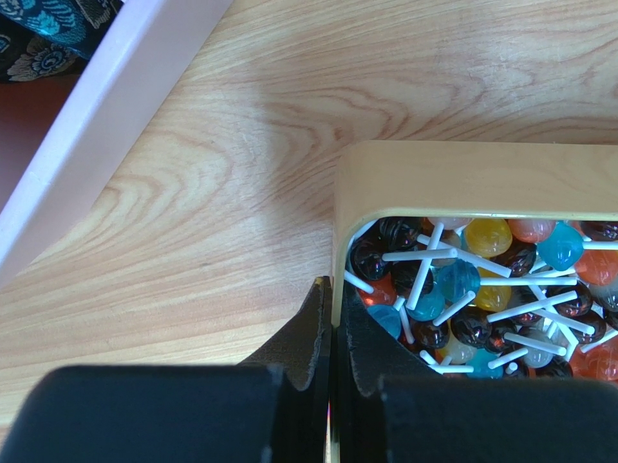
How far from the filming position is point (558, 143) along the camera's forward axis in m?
0.157

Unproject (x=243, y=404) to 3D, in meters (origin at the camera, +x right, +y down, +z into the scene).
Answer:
(-0.005, 0.013, 0.032)

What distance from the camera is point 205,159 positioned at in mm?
169

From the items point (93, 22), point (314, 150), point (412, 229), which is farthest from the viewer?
point (314, 150)

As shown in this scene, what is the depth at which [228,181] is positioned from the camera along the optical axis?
17.2 cm

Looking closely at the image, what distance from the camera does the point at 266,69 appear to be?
0.503 feet

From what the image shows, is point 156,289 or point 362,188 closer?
point 362,188

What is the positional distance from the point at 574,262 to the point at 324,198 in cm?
9.5

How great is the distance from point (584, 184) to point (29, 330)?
242 mm

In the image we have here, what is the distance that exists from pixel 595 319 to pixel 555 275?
0.025 m

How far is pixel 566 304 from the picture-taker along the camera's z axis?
5.71 inches

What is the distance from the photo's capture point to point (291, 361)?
77 mm

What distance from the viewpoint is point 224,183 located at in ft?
0.566

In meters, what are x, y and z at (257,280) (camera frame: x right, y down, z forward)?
(-0.023, 0.022, 0.191)

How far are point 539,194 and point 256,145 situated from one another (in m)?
0.103

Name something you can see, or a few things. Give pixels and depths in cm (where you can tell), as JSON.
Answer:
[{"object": "cream rectangular metal tin", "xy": [520, 179], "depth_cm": 11.5}, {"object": "candies", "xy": [539, 280], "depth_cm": 14.1}, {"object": "pink plastic tray", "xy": [94, 125]}]

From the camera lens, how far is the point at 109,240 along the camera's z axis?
18.7cm

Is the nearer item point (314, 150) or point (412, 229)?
point (412, 229)
